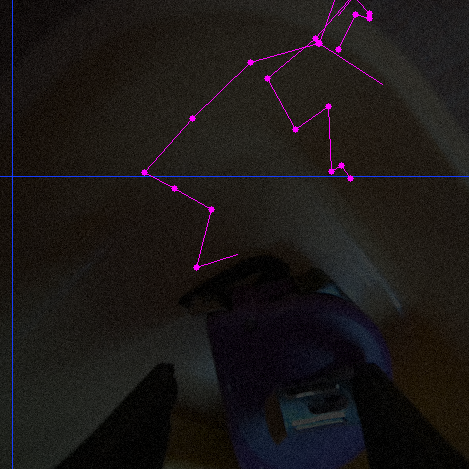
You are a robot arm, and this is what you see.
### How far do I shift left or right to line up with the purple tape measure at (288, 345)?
0.9 centimeters to the right

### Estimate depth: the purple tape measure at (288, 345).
8.8 centimeters

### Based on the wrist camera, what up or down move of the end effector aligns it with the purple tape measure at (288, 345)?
1.6 centimeters up

